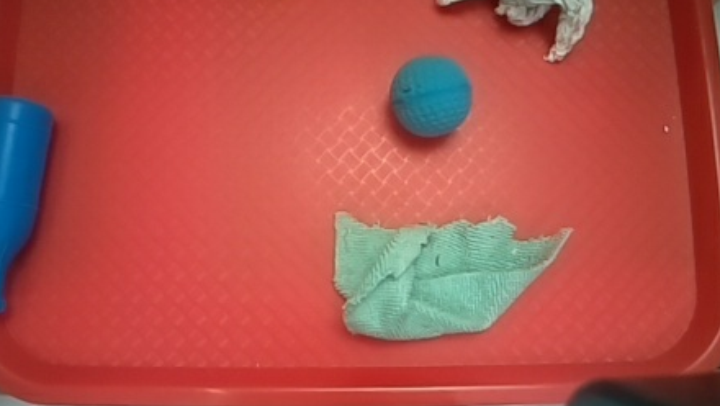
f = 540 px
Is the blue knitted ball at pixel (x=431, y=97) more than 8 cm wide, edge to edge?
no
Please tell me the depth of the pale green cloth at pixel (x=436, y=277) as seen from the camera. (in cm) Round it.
approximately 28 cm
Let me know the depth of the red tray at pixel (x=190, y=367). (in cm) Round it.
approximately 29 cm
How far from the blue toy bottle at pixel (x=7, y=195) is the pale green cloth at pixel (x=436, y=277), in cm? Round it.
approximately 22 cm
